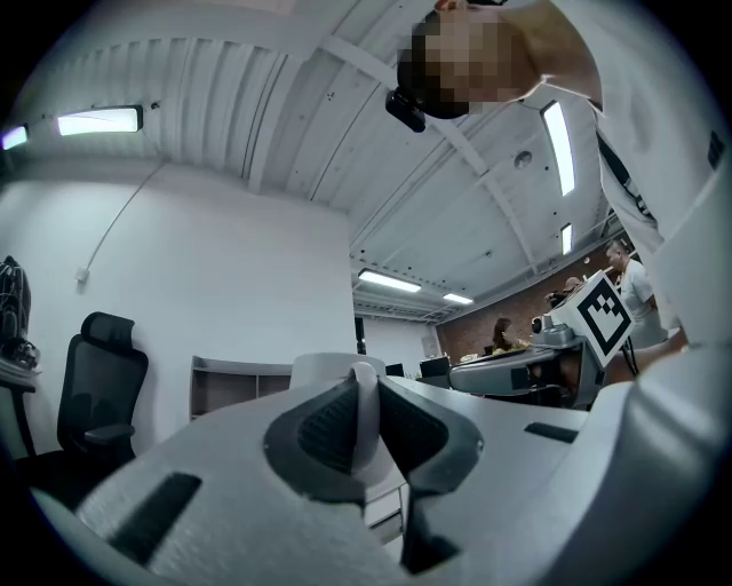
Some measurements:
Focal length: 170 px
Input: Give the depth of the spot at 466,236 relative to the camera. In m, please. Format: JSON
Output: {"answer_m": 2.355}
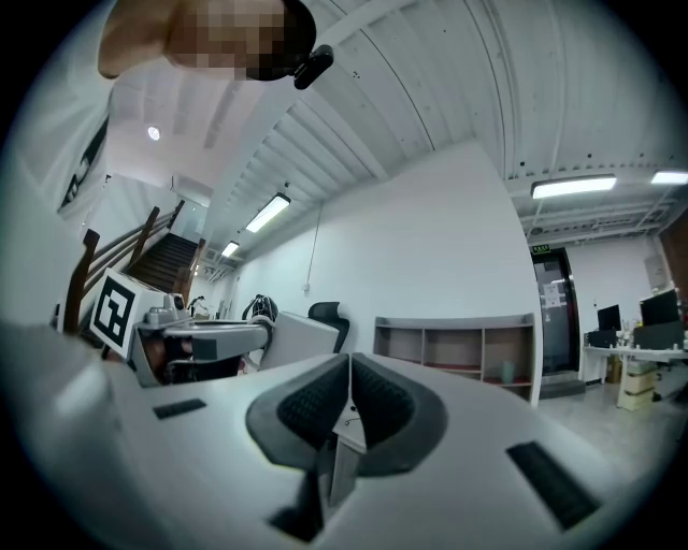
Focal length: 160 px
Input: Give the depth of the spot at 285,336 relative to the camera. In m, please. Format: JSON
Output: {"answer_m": 0.161}
